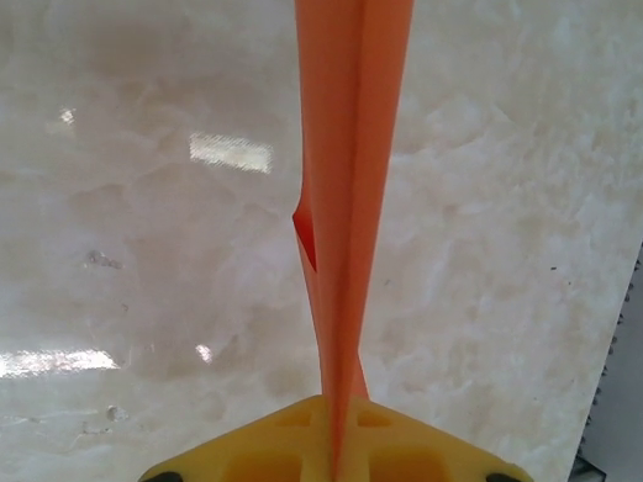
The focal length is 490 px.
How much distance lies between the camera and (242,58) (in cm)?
20.3

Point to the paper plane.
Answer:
[352,121]

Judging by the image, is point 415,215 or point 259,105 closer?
point 259,105

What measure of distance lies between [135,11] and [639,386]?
1.774ft

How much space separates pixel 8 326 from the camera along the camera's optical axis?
18.5 centimetres

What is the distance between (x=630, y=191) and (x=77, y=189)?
414 mm

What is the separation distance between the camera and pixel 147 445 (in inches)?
9.03

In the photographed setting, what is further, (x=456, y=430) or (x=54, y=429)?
(x=456, y=430)

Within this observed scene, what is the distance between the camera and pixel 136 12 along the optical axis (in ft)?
0.585

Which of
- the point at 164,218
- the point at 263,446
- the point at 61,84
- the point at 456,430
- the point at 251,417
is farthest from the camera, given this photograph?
the point at 456,430

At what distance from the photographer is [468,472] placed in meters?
0.063

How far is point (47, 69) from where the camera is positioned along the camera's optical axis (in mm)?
169

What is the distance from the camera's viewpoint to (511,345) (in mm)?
368

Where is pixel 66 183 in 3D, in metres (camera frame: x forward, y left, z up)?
(0.182, 0.095, 0.022)

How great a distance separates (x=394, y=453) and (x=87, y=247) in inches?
6.37

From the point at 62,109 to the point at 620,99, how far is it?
1.216ft

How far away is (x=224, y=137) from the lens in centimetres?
20.8

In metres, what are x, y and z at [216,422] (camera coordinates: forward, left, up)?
(0.246, 0.053, -0.091)
